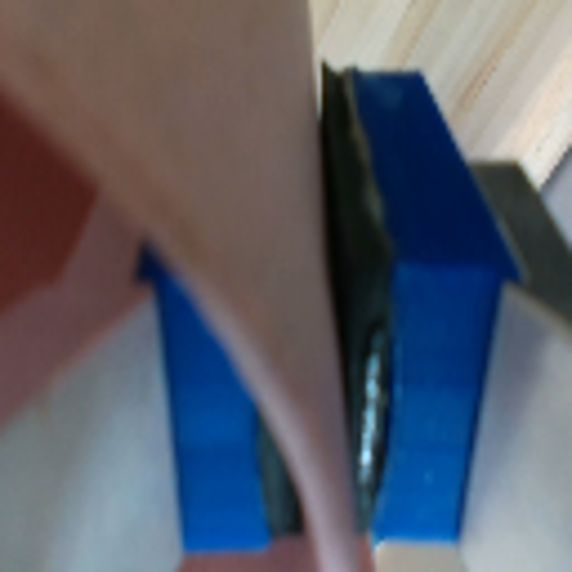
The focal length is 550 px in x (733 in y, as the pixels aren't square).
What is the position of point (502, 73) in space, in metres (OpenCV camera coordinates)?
(0.266, -0.195, 0.686)

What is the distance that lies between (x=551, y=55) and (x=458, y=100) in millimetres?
117

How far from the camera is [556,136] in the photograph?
723 mm

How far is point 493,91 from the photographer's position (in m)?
0.695

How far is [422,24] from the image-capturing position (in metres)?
0.653

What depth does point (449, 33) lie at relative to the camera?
0.660m

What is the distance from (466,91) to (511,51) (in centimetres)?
6.0

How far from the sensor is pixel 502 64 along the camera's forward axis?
68.1 centimetres

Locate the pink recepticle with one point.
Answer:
(225, 248)

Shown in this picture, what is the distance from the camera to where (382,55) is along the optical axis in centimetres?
66.5

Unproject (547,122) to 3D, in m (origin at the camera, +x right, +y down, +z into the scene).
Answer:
(0.336, -0.156, 0.719)

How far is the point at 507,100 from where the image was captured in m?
0.702

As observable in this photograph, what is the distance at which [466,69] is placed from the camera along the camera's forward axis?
68.1cm
